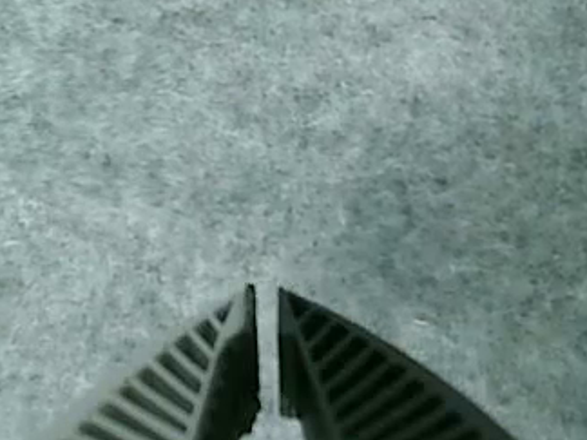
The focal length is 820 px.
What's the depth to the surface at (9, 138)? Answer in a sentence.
The estimated depth of the surface at (9, 138) from the camera is 7.0 inches.
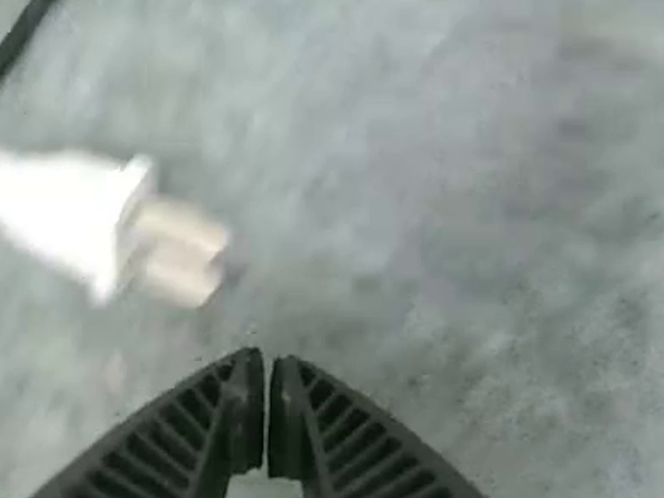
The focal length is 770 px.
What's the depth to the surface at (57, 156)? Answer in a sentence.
The estimated depth of the surface at (57, 156) from the camera is 5.5 inches.
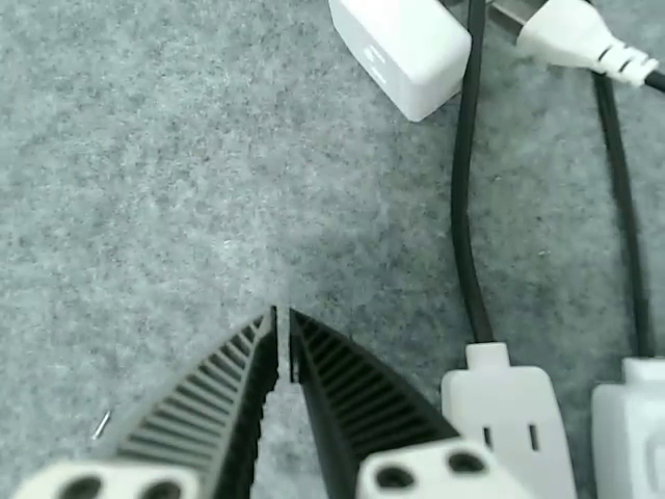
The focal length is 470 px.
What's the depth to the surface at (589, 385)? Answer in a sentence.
The estimated depth of the surface at (589, 385) from the camera is 5.5 inches.
